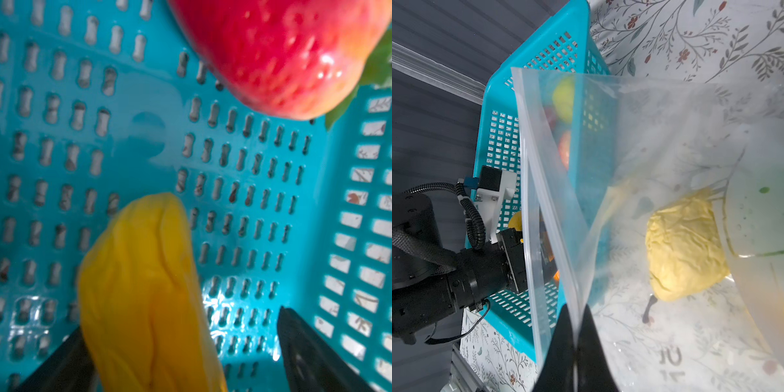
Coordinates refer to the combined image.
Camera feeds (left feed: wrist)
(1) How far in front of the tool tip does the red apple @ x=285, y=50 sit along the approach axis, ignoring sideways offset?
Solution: 14 millimetres.
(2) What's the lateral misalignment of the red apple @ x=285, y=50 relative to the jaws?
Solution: Right by 28 millimetres.
